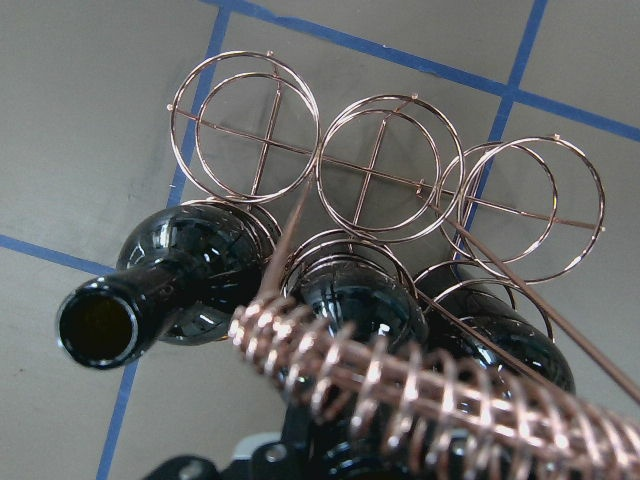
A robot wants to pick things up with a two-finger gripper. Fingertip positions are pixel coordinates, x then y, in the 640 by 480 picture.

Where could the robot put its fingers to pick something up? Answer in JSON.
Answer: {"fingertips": [[400, 130], [412, 89]]}

